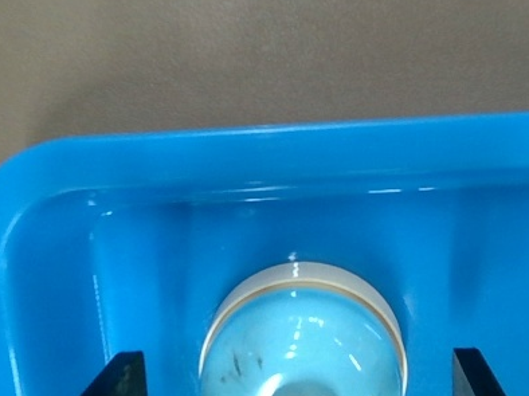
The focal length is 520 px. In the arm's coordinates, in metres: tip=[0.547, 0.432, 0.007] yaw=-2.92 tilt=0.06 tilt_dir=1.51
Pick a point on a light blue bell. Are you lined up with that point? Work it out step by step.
Light blue bell: at (302, 363)
Going straight down, the gripper lands at: (299, 358)
Gap right in the picture ≈ 0.003 m
Gap up in the picture ≈ 0.015 m
Picture right, in the arm's axes = (cos(yaw), sin(yaw)) = (cos(-2.92), sin(-2.92)) = (-0.976, -0.220)
Picture up, in the arm's axes = (-sin(yaw), cos(yaw)) = (0.220, -0.976)
Move = gap right × picture right + gap up × picture up = 0.003 × (-0.976, -0.220) + 0.015 × (0.220, -0.976) = (0.000, -0.015) m
Goal = tip + move = (0.547, 0.432) + (0.000, -0.015) = (0.547, 0.417) m
Distance to move = √(0.000² + (-0.015)²) = 0.015 m
Lined up (within 0.02 m)? 0.015 < 0.02, so yes
